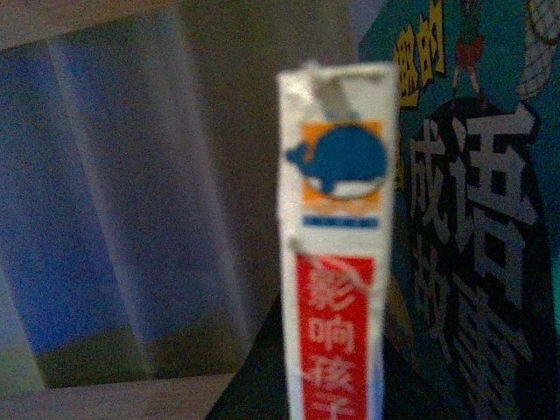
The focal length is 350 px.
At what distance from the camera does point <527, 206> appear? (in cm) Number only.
6.9
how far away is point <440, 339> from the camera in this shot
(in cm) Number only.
12.4
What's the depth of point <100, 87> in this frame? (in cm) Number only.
38.5
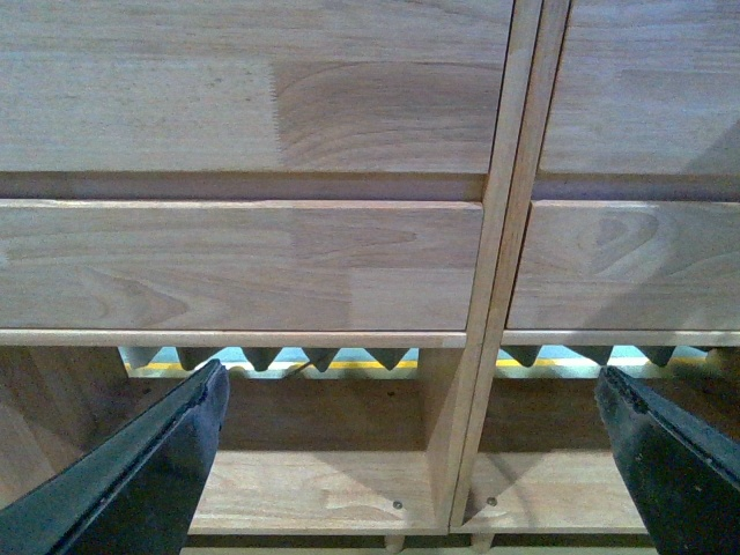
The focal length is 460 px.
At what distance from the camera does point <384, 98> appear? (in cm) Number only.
32.9
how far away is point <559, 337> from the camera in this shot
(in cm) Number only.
45.9
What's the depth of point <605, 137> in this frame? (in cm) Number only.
34.7
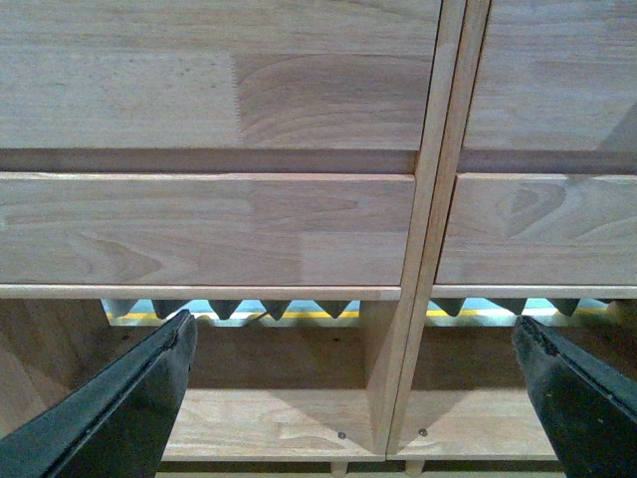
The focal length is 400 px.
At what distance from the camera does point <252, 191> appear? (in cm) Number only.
38.4
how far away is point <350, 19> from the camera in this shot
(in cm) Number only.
30.3
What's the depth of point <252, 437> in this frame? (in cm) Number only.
68.7
